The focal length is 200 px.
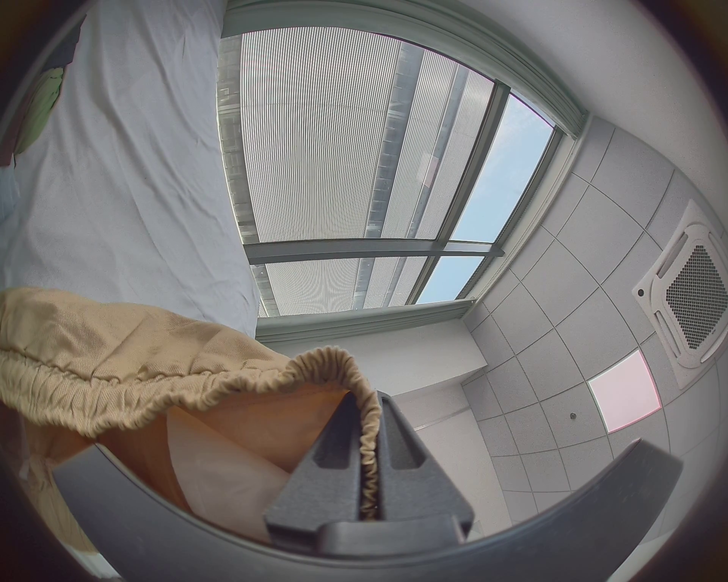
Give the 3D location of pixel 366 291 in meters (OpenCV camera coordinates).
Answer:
(0.018, 0.004, 1.981)

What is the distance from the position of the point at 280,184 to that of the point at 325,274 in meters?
0.794

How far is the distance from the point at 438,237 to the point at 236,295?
1718 mm

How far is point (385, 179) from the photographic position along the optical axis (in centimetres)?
123.6

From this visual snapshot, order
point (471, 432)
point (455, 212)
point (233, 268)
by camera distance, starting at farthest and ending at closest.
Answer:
point (471, 432) → point (455, 212) → point (233, 268)

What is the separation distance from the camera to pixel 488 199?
5.118 ft

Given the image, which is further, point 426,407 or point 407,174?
point 426,407

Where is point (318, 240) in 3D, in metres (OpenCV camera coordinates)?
(-0.360, -0.395, 1.496)

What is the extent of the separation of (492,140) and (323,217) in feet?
4.539

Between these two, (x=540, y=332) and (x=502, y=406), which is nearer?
(x=540, y=332)

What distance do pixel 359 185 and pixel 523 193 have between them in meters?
1.743

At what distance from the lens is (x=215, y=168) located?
0.684 m

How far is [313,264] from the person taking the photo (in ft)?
5.011

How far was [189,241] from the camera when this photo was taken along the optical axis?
0.536 m

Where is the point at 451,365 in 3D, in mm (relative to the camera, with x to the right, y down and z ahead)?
(1093, 929, 2255)

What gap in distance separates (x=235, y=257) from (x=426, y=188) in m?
1.402

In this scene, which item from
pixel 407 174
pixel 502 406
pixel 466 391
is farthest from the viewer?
pixel 466 391

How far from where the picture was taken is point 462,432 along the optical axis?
215.0cm

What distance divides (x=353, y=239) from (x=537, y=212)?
1892 mm

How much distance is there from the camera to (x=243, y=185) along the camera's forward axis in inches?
39.39

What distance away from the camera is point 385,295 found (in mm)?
2132

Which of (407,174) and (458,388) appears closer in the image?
(407,174)

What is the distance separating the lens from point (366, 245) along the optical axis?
5.116 ft
